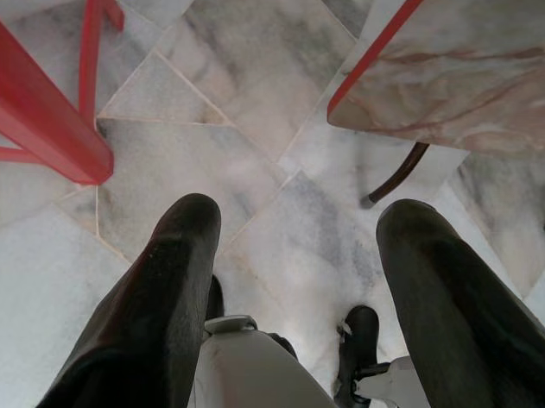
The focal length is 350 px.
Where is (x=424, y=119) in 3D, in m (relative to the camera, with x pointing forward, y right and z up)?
(0.416, 0.179, 0.100)

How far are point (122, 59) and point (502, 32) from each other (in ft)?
2.019

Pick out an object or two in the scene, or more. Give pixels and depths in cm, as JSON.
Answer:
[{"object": "tiled floor", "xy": [256, 110], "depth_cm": 69.8}]

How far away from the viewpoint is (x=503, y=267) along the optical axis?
0.772 m

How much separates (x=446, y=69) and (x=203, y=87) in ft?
1.570

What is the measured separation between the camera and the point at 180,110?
66.7 centimetres

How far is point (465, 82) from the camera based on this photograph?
1.094ft

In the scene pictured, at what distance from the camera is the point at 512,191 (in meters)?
0.806

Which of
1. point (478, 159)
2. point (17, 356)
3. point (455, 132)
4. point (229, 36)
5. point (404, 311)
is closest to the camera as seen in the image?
point (404, 311)

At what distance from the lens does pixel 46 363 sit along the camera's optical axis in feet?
1.879

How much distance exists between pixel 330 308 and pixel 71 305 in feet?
1.496

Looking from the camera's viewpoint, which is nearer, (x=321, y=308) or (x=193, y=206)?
(x=193, y=206)

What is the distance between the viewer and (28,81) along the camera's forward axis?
0.376 metres

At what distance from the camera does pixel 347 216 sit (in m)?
0.707

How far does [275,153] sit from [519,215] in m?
0.583

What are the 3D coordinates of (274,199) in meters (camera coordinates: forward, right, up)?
(0.681, 0.003, 0.007)

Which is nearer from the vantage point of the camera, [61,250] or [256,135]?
[61,250]

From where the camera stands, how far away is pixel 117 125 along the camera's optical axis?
25.18 inches
